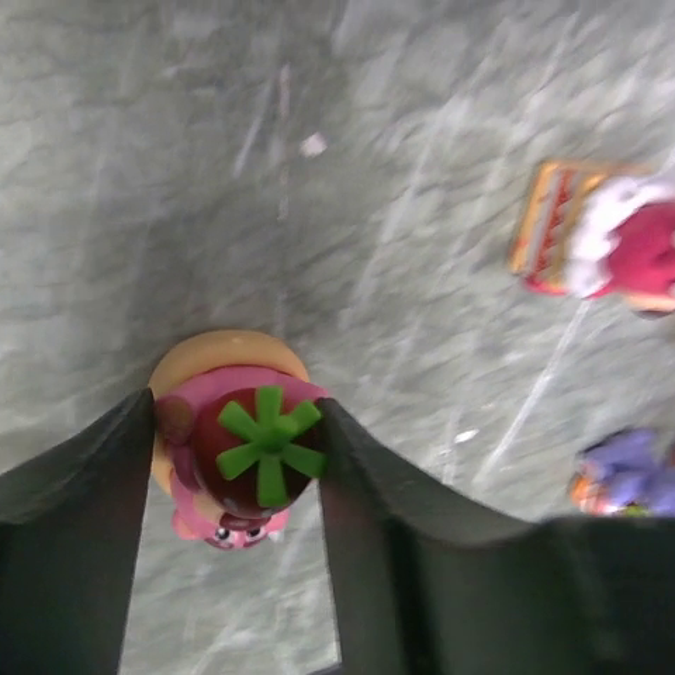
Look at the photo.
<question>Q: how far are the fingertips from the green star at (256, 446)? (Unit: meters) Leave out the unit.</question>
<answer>0.027</answer>
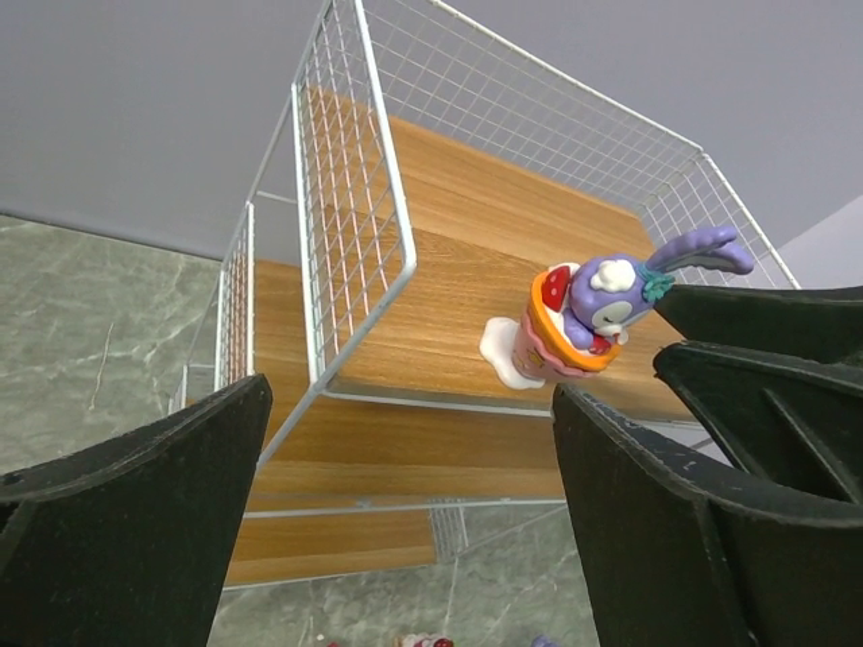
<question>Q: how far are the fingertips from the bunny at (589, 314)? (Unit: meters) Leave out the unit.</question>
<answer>0.089</answer>
